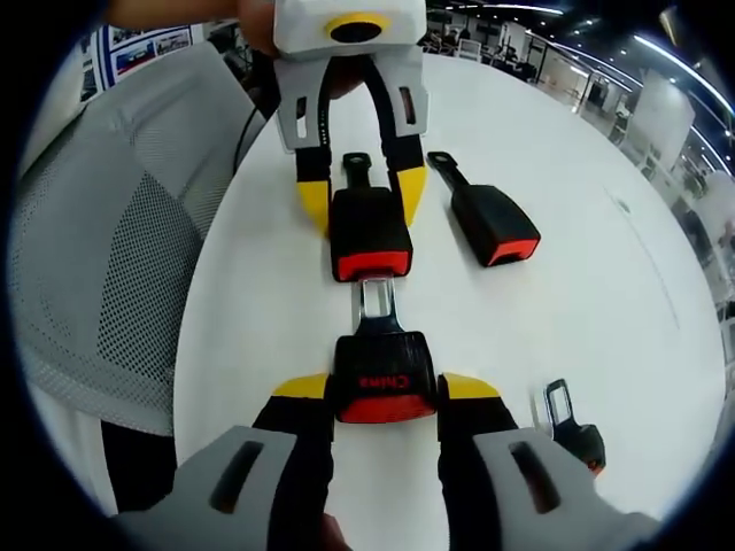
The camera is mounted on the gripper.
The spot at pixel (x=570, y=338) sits 6 in from the camera.
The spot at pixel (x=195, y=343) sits 5 in from the camera.
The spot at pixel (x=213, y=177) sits 9 in from the camera.
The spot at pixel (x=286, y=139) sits 5 in from the camera.
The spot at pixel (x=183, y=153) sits 7 in from the camera.
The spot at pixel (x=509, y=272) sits 7 in from the camera.
